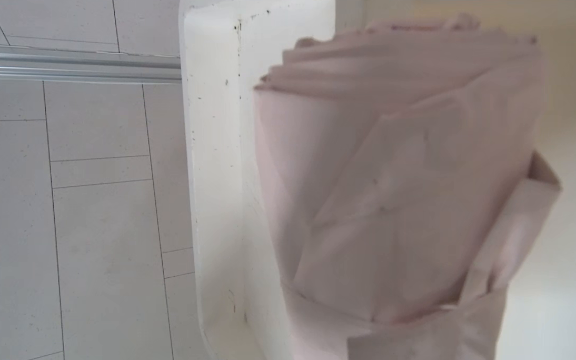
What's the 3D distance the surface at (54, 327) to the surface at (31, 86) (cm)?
32.2
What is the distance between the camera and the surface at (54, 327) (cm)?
53.5
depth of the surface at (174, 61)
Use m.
0.616
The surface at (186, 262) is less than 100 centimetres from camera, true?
yes
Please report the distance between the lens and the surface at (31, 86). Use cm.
57.9
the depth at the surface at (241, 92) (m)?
0.267
